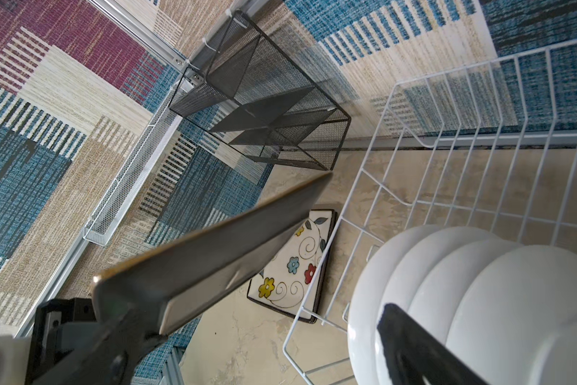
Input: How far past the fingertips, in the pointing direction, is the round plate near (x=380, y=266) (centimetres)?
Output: 11.3 centimetres.
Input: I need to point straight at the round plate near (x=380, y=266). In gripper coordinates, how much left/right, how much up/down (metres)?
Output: 0.116 metres to the right; 0.088 metres down.
